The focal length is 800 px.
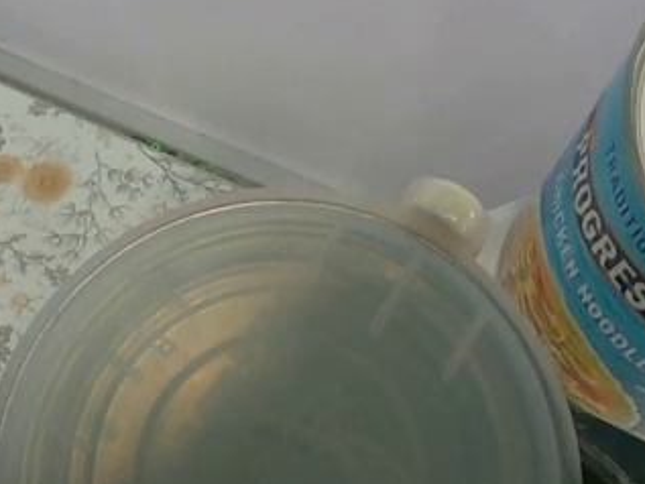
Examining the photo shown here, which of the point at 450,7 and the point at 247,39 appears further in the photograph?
the point at 247,39

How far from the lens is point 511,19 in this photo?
0.414 m

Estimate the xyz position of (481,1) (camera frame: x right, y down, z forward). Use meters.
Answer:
(0.081, -0.124, 0.413)

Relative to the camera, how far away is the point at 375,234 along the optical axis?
3.52 inches

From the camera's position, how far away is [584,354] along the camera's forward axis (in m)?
0.196

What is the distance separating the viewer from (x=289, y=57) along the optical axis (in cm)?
52.6

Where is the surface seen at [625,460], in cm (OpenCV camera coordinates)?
(3.4, 2.4, 8.8)

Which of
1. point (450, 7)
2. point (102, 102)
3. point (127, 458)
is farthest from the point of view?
point (102, 102)

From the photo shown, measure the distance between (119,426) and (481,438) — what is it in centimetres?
3.9

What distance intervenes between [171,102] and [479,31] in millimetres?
300

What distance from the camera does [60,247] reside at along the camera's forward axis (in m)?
0.603

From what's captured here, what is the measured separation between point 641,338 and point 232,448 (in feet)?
0.366

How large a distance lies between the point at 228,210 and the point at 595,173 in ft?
0.305

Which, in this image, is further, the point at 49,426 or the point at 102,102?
the point at 102,102

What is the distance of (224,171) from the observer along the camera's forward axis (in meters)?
0.639

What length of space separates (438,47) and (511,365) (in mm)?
391

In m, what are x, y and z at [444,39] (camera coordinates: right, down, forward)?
(0.068, -0.113, 0.448)

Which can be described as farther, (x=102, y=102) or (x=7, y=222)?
(x=102, y=102)

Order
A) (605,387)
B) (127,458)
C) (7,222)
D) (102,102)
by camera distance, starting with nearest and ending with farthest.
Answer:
(127,458), (605,387), (7,222), (102,102)

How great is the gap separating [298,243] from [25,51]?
2.220 ft

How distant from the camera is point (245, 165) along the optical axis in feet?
2.109

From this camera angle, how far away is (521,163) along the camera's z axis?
510mm

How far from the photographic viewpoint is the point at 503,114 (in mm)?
478
